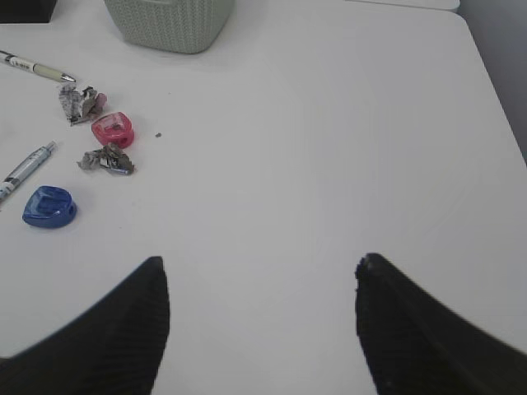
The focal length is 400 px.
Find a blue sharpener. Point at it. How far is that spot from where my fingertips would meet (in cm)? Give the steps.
Where the fingertips would meet: pixel (261, 266), depth ≈ 12.1 cm
Blue sharpener: pixel (49, 206), depth ≈ 36.5 cm
Ahead = object depth - fingertip depth = 36.5 - 12.1 = 24.4 cm
Right of the fingertips ≈ -19.2 cm
Down from the fingertips ≈ -0.3 cm
Distance = sqrt(ahead^2 + right^2 + down^2) = sqrt(24.4^2 + (-19.2)^2 + (-0.3)^2) = 31.0 cm
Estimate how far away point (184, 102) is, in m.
0.484
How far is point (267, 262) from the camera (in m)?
0.364
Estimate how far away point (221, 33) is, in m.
0.575
